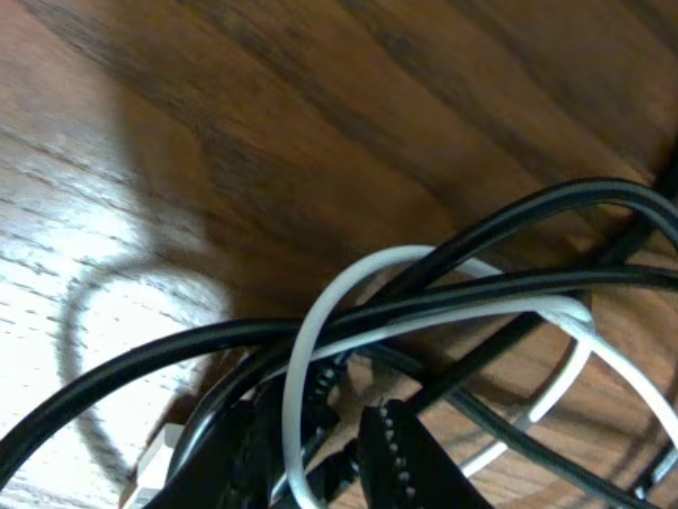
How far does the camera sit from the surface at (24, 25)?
6.7 centimeters.
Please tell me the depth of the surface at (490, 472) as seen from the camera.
12.4 centimeters.
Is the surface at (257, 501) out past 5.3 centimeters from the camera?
Yes.
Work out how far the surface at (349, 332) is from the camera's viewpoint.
8.7 centimeters.
